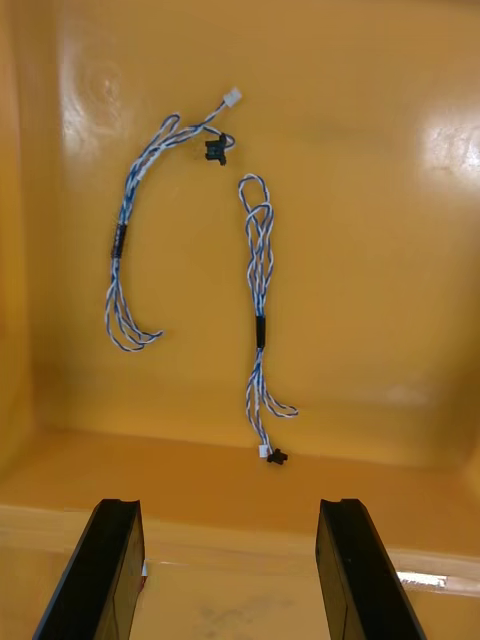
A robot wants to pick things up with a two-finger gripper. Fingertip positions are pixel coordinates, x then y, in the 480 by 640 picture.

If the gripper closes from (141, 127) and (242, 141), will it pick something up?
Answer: No

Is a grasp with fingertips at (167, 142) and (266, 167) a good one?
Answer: Yes

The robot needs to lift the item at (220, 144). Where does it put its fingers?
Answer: [[187, 148], [247, 150]]

